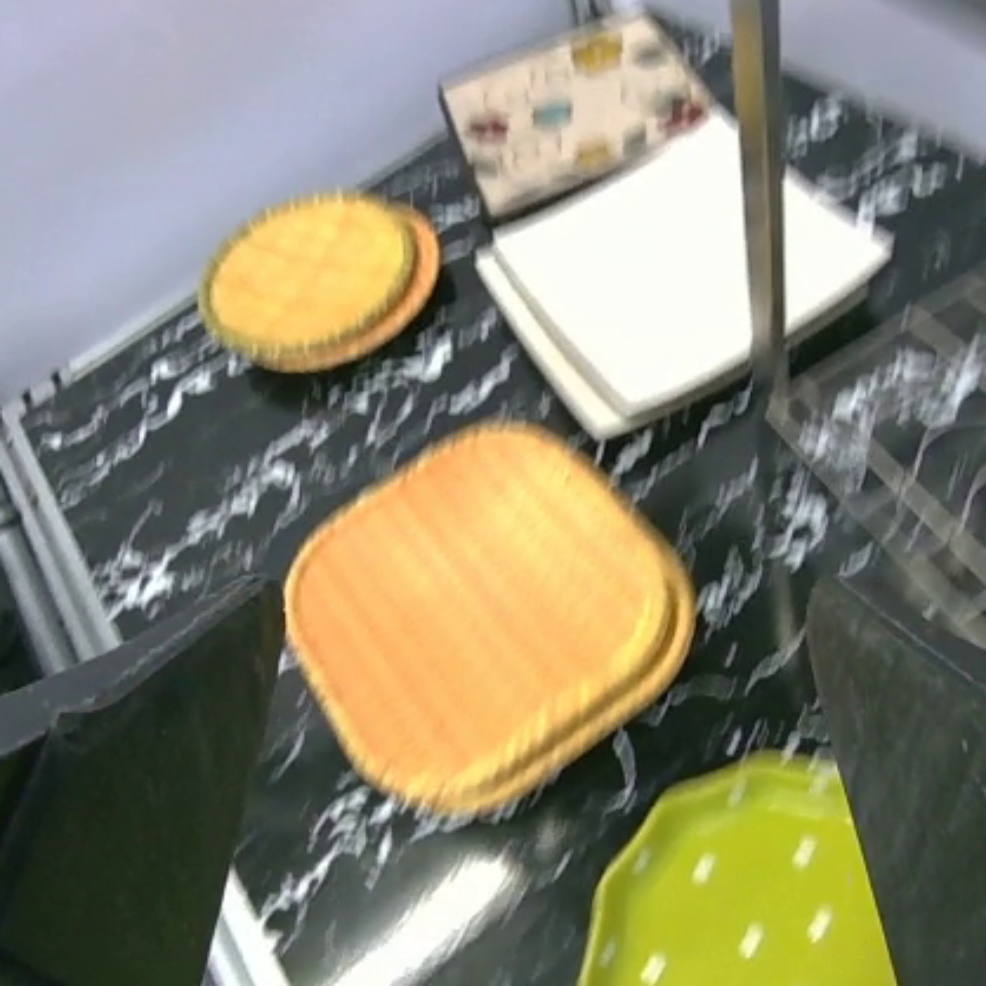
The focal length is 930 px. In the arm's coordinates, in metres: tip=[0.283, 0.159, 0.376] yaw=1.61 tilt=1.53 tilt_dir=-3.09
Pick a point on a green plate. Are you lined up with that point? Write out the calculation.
Green plate: at (737, 925)
Where the gripper would land, going straight down: (711, 974)
Gap right in the image: about 0.014 m
Gap up in the image: about 0.020 m
Image right, in the arm's axes = (cos(yaw), sin(yaw)) = (cos(1.61), sin(1.61)) = (-0.039, 0.999)
Image up, in the arm's axes = (-sin(yaw), cos(yaw)) = (-0.999, -0.039)
Move = gap right * image right + gap up * image up = 0.014 * (-0.039, 0.999) + 0.020 * (-0.999, -0.039) = (-0.021, 0.013) m
Goal = tip + move = (0.283, 0.159) + (-0.021, 0.013) = (0.262, 0.172) m
Length of the move = sqrt((-0.021)^2 + 0.013^2) = 0.025 m
Lined up (within 0.02 m)? 0.025 >= 0.02, so no
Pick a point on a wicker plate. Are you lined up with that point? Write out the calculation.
Wicker plate: at (489, 609)
Where the gripper would land, going straight down: (711, 974)
Gap right in the image: about -0.108 m
Gap up in the image: about 0.193 m
Image right, in the arm's axes = (cos(yaw), sin(yaw)) = (cos(1.61), sin(1.61)) = (-0.039, 0.999)
Image up, in the arm's axes = (-sin(yaw), cos(yaw)) = (-0.999, -0.039)
Move = gap right * image right + gap up * image up = -0.108 * (-0.039, 0.999) + 0.193 * (-0.999, -0.039) = (-0.189, -0.115) m
Goal = tip + move = (0.283, 0.159) + (-0.189, -0.115) = (0.094, 0.044) m
Length of the move = sqrt((-0.189)^2 + (-0.115)^2) = 0.221 m
Lined up (within 0.02 m)? 0.221 >= 0.02, so no
